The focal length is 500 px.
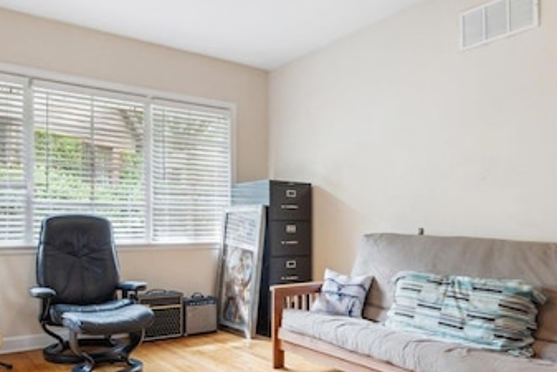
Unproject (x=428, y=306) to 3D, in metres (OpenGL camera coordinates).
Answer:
(0.84, -0.68, -2.74)

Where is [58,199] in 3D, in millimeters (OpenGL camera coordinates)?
(-1756, -117, -4031)

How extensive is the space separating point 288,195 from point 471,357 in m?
2.46

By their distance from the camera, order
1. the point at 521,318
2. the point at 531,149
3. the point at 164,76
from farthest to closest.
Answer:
1. the point at 164,76
2. the point at 531,149
3. the point at 521,318

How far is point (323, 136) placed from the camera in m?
4.52

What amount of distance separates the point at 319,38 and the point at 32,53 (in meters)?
2.30

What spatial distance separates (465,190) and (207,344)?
2311mm

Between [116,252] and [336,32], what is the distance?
2531 mm

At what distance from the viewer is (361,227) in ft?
13.3

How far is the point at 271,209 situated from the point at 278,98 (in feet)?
4.49

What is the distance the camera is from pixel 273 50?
4.71 metres

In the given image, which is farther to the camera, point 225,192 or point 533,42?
point 225,192

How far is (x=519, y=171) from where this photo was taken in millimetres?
3035

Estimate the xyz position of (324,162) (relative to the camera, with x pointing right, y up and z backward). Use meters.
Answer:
(0.41, 0.19, -4.49)

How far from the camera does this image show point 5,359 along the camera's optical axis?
11.6 ft

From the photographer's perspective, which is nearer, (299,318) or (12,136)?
(299,318)

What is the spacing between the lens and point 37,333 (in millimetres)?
3821

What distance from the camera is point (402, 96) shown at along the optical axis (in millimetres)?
3806

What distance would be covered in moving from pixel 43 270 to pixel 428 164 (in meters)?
2.81

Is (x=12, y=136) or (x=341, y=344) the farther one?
(x=12, y=136)

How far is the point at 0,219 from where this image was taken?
3771 mm

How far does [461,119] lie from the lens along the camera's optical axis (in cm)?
338

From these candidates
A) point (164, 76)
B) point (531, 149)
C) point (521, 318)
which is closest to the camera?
point (521, 318)
